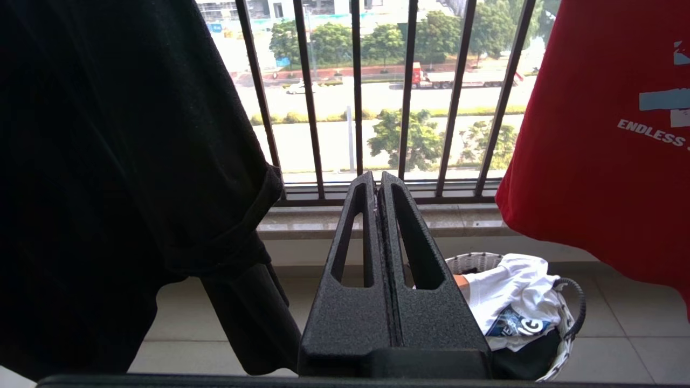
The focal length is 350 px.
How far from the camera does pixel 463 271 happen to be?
35.03 inches

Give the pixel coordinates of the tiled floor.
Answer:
(620, 334)

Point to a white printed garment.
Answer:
[512,301]

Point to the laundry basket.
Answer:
(566,301)
